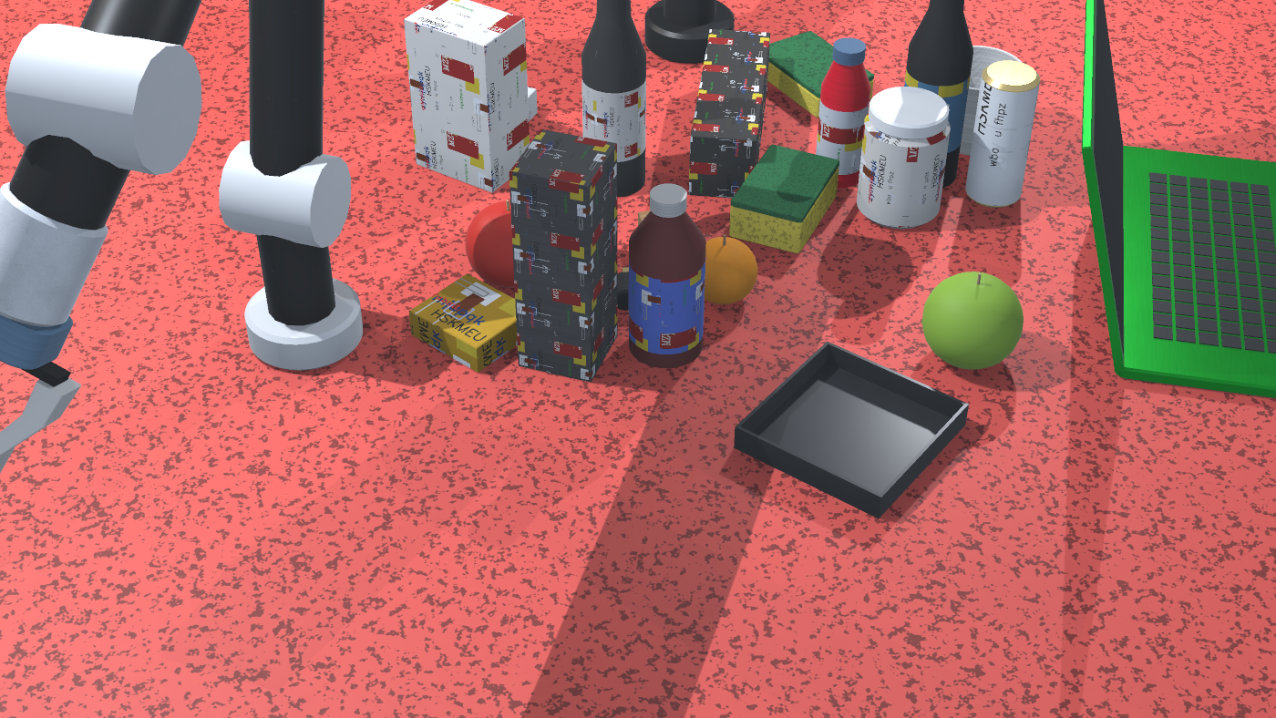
Query: Of the surface at (739, 569) and the box at (728, 112), which has the smaller depth?
Result: The surface at (739, 569)
Query: Any idea how far the can at (1002, 133) is from the surface at (739, 569)? No need to be exact. Don't use digits.
Result: Fifty-five centimetres
Query: checking depth order, the can at (1002, 133) or the surface at (1023, 48) nearer the camera?
Result: The can at (1002, 133)
Query: Let me know the depth of the bottle at (844, 109). No need to be exact. Don't use digits.
Result: One hundred sixty-seven centimetres
Query: So how far away from us is the surface at (532, 148) in this picture? No need to be exact. Don't use digits.
Result: One hundred forty-two centimetres
Query: Find the difference in distance from the camera, the surface at (1133, 276) versus the surface at (143, 13). No need to be exact. Don't use digits.
Result: Fifty-seven centimetres
